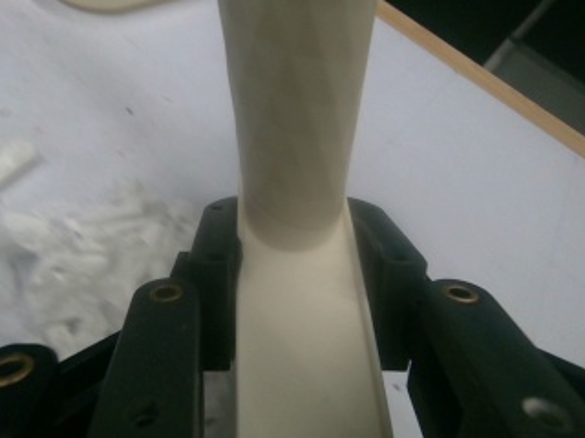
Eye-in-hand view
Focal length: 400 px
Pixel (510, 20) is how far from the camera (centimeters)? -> It's 140.7 cm away.
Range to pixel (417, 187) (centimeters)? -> 24.7 cm.
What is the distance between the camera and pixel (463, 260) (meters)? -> Depth: 0.224 m.
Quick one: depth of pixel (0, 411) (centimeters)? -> Close to 4.7 cm.
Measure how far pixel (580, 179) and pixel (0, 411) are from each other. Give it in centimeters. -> roughly 38.6 cm
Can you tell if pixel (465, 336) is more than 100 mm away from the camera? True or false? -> false
